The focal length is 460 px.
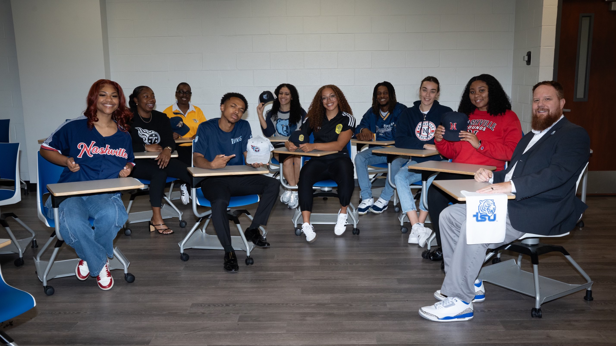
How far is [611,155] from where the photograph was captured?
5309mm

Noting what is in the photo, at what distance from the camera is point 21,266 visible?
3287 millimetres

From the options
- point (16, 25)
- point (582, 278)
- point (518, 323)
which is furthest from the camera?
point (16, 25)

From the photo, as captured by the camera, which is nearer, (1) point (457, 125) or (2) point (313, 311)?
(2) point (313, 311)

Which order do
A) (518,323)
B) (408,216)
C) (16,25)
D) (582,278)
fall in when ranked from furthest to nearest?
(16,25) → (408,216) → (582,278) → (518,323)

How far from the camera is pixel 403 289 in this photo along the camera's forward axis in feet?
9.32

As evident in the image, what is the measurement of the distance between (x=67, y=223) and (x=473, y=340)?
2.35 meters

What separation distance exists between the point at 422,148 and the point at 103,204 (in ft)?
8.60

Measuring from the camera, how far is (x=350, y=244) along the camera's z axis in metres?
3.75

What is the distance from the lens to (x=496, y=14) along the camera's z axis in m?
5.82

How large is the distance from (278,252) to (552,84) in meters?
2.19

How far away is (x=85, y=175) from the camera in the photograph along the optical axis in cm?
301

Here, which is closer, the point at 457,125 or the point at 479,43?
the point at 457,125

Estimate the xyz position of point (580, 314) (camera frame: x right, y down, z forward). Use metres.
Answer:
(1.47, 0.77, 2.49)

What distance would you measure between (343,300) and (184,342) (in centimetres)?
94

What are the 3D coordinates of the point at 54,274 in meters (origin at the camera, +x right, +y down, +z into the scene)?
(-1.66, 0.67, 3.01)

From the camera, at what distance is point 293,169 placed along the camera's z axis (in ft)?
15.6

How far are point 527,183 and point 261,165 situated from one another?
1.79m

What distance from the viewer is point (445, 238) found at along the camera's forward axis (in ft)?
8.47

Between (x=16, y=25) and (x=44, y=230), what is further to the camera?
(x=16, y=25)

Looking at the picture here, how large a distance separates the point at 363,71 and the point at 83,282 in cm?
425

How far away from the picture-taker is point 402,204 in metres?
3.88

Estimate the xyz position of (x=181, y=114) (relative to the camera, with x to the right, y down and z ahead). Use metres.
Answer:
(-1.49, -0.69, 5.41)
